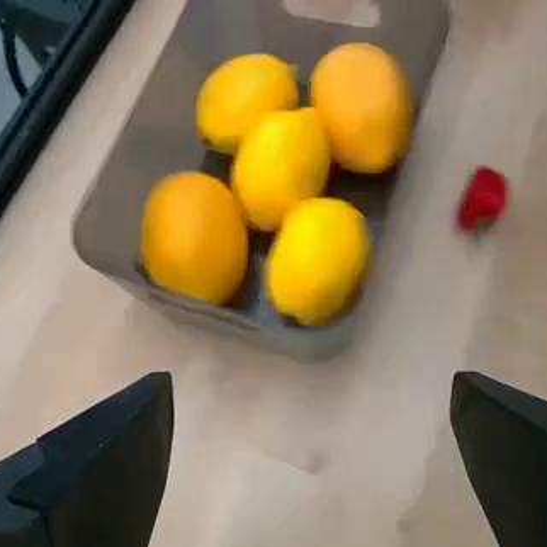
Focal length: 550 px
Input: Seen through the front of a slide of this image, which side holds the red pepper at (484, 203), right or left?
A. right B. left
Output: A
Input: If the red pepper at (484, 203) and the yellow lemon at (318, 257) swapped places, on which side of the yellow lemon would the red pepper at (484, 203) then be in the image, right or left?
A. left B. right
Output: A
